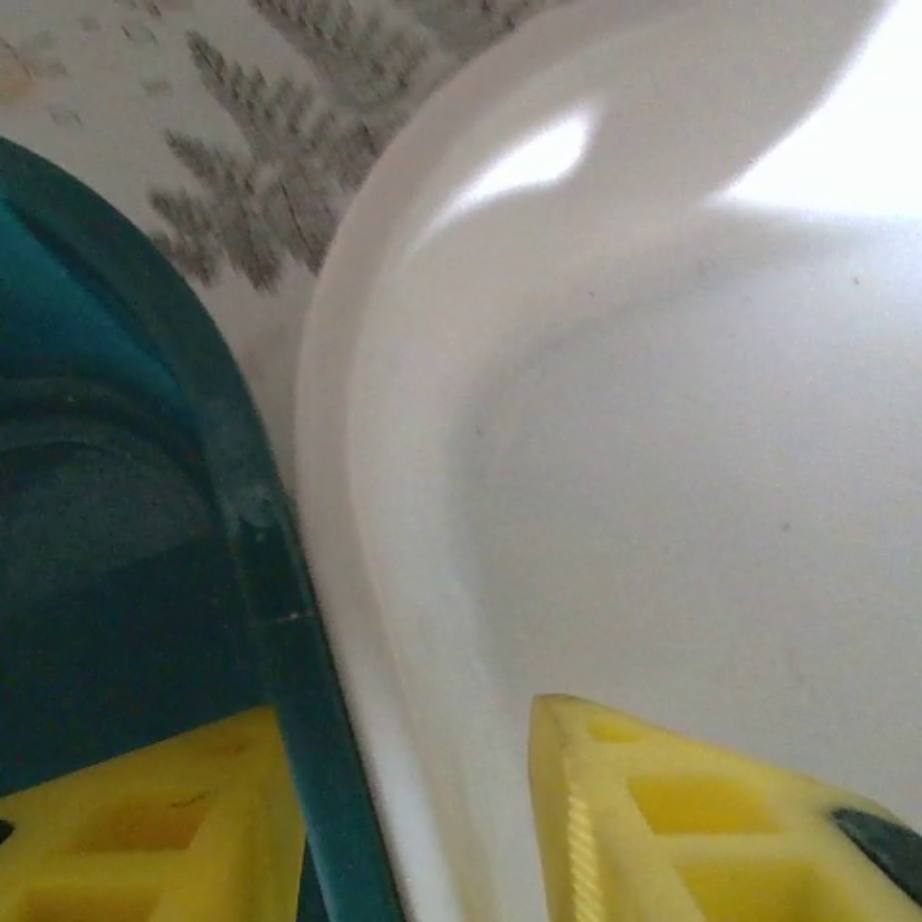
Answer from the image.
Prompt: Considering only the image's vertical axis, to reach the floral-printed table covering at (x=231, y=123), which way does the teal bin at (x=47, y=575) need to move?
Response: Up.

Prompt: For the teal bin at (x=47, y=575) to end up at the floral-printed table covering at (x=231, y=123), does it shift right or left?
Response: Right.

